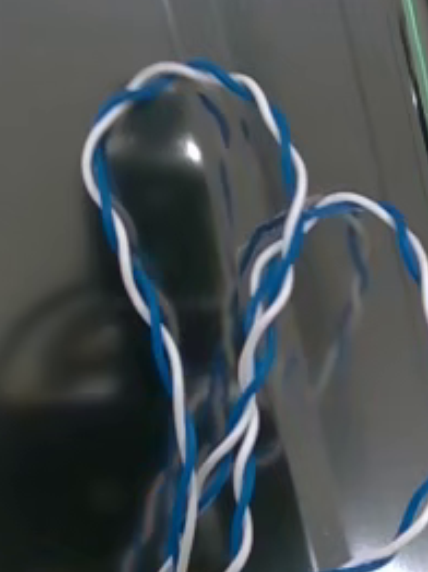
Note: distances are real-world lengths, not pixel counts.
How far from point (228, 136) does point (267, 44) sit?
0.01 metres

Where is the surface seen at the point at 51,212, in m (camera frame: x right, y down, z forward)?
(-0.022, -0.010, 0.118)

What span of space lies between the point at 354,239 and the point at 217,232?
0.02 metres

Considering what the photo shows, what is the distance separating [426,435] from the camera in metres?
0.12

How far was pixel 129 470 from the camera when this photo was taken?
0.12 meters

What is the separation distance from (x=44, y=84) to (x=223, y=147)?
2.5cm

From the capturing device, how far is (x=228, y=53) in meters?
0.12

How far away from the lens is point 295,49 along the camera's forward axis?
11.8cm

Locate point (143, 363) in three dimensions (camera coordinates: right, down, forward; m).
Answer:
(-0.010, 0.011, 0.120)

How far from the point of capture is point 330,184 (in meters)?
0.12

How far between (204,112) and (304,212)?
1.9 centimetres

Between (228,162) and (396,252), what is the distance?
0.03m

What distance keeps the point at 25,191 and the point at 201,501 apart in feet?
0.16

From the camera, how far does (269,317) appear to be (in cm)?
11.9

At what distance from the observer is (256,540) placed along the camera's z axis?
12.3 cm

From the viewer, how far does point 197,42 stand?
117 mm

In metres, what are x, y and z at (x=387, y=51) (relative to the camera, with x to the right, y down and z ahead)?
(0.023, -0.030, 0.118)

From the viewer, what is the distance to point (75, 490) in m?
0.12
